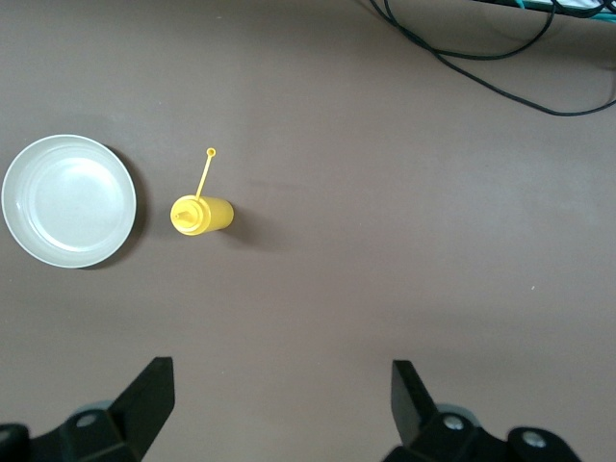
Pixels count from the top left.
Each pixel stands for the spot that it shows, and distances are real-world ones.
The straight-line distance between pixel [480, 209] and pixel [14, 121] is 0.730 m.
The actual distance between pixel [443, 345] and pixel [521, 87] is close to 0.419 m.
The distance separating pixel [84, 64] and pixel [289, 14] is roughly 0.320 m.
The camera is separated from pixel [443, 345] by 0.589 m.
From the lens, pixel [220, 109] is about 0.565 m away.
Along the camera's viewing axis, pixel [480, 209] is 0.578 m out.
